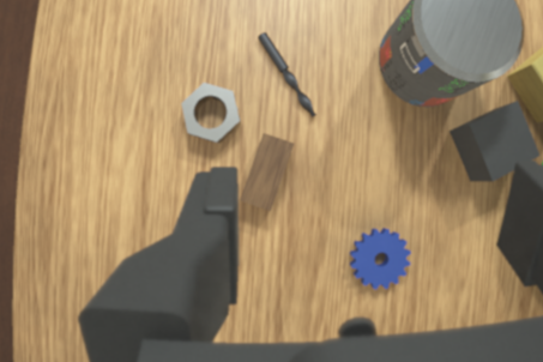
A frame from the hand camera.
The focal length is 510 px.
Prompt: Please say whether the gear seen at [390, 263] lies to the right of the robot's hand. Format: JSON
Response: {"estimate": true}

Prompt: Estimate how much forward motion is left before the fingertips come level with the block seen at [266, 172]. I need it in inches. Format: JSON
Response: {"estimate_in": 8.7}

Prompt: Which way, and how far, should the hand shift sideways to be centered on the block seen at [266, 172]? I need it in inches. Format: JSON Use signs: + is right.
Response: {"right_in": -0.8}

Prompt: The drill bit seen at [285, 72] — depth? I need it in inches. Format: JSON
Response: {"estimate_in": 15.1}

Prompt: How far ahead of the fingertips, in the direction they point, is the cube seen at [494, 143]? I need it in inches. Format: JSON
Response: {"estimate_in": 8.0}

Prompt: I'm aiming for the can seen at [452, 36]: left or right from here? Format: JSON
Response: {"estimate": "right"}

